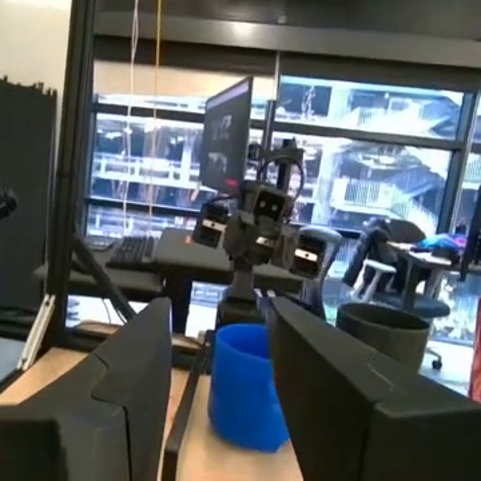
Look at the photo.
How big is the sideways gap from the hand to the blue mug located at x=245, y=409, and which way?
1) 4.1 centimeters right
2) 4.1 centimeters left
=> 1) 4.1 centimeters right
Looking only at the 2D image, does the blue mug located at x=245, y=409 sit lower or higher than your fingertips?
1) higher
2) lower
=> 2) lower
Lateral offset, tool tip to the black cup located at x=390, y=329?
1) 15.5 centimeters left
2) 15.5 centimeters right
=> 2) 15.5 centimeters right
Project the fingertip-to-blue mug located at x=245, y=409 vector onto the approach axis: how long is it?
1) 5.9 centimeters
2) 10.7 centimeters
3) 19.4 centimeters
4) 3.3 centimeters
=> 3) 19.4 centimeters
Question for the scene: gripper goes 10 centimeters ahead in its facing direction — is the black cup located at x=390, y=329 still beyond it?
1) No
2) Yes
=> 2) Yes
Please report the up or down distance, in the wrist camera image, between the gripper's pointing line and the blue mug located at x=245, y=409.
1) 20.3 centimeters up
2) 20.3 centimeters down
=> 2) 20.3 centimeters down
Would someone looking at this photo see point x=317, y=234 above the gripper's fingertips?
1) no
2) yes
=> 2) yes
